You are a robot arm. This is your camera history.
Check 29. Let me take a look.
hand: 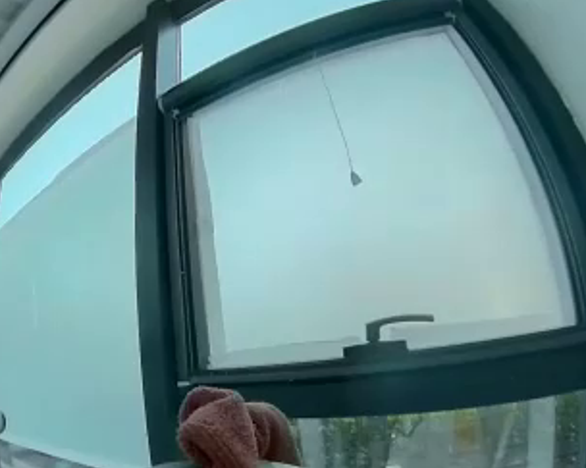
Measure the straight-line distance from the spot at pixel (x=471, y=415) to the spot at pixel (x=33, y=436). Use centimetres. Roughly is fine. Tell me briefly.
Roughly 162 cm in a straight line.
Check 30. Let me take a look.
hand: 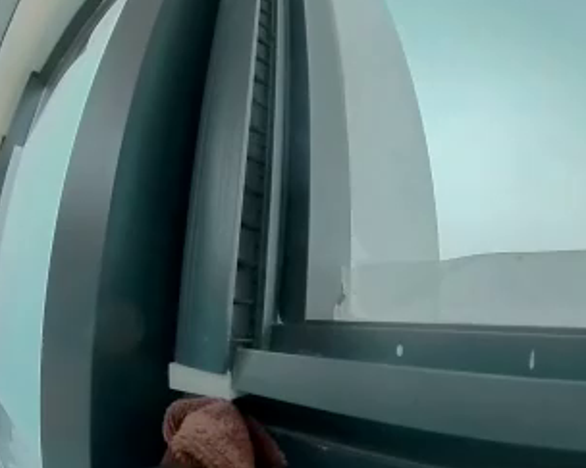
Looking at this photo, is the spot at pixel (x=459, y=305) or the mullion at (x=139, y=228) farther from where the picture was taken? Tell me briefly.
The spot at pixel (x=459, y=305) is farther.
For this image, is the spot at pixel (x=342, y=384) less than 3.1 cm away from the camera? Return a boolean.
False
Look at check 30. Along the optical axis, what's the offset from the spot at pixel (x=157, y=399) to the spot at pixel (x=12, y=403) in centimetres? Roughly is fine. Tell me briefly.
By about 46 cm.
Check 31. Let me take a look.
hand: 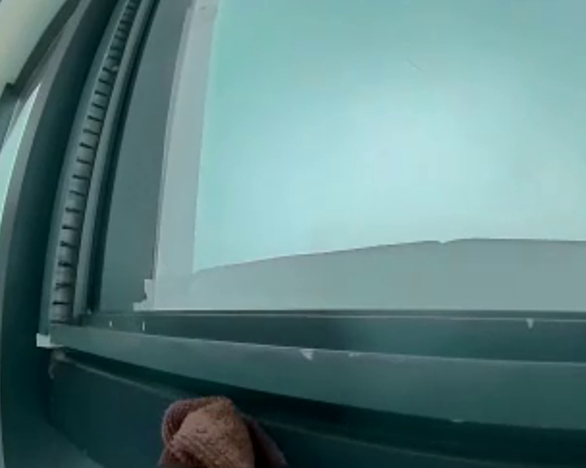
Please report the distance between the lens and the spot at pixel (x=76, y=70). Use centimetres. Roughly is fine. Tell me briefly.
Its depth is about 24 cm.
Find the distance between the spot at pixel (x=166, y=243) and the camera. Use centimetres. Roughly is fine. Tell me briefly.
24 cm or so.
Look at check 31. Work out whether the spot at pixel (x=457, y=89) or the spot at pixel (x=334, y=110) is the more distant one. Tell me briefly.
Looks like the spot at pixel (x=334, y=110).
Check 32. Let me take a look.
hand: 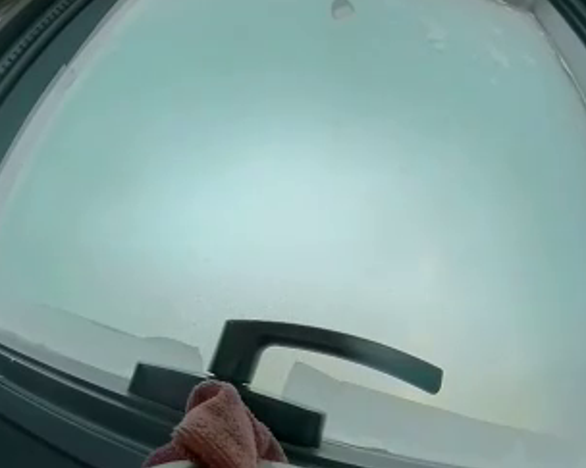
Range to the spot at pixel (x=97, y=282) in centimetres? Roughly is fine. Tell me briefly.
21 cm from the camera.
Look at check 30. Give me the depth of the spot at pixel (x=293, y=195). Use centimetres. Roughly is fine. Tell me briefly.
It's roughly 13 cm from the lens.
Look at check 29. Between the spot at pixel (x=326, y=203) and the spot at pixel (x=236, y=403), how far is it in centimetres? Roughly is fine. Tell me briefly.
Estimated: 61 cm.
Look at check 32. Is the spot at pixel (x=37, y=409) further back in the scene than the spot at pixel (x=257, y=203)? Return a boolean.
False
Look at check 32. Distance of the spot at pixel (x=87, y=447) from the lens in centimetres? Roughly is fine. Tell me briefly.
8 cm from the camera.
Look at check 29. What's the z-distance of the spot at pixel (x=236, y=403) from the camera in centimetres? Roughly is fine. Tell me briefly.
Approximately 9 cm.
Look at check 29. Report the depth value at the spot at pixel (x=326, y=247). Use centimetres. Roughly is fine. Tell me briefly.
I'd estimate 65 cm.
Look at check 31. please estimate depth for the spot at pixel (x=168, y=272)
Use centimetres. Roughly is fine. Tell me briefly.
23 cm.
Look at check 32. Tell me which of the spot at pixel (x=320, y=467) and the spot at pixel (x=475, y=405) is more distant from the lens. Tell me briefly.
Looks like the spot at pixel (x=475, y=405).
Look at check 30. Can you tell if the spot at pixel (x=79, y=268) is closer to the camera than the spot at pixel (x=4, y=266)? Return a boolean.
True
